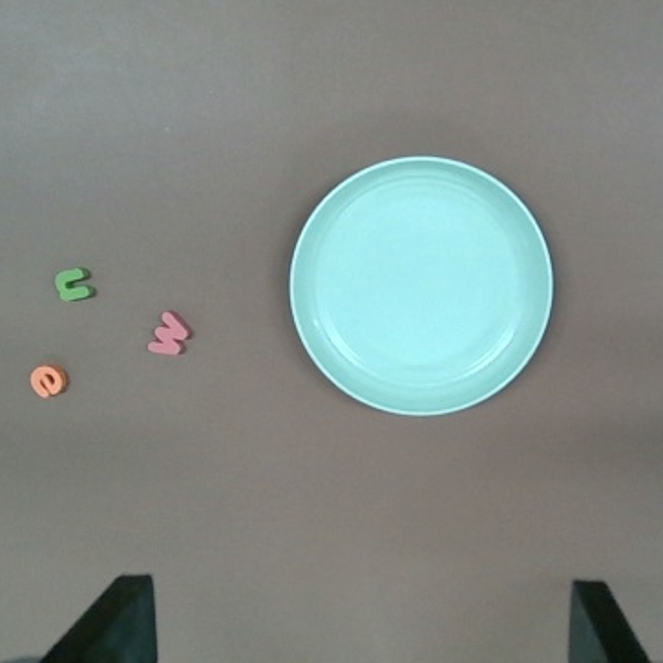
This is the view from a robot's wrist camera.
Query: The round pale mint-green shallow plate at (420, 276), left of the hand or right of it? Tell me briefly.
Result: Confirmed: right.
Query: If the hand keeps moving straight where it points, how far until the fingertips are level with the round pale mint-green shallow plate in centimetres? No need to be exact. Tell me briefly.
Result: Looks like 40 cm.
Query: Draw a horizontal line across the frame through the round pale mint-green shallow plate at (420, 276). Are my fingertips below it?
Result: Yes.
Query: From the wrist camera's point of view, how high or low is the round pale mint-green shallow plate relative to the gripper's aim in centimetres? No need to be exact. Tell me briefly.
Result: Move 6 cm up.
